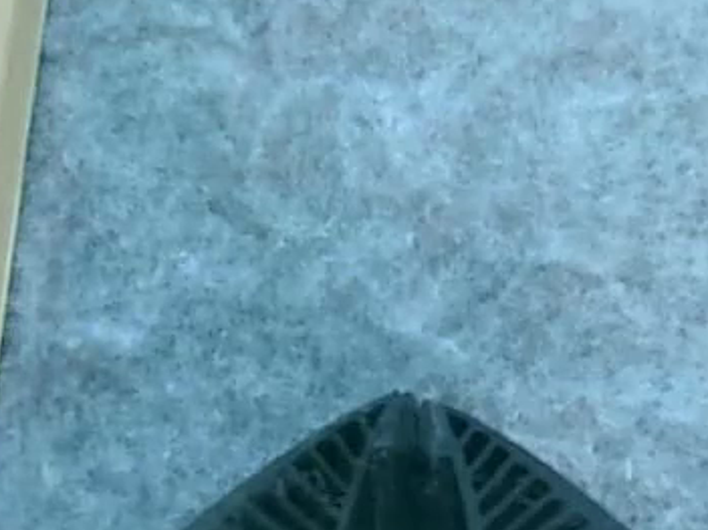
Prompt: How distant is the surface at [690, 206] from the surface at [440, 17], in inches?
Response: It comes to 1.9 in.

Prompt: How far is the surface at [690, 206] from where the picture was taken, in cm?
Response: Roughly 12.9 cm.

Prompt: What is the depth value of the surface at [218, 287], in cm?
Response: The surface at [218, 287] sits about 14.8 cm away.

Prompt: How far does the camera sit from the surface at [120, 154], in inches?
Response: About 6.1 in from the camera.

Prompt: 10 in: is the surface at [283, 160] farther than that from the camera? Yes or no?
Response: No

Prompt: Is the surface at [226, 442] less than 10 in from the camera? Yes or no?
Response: Yes

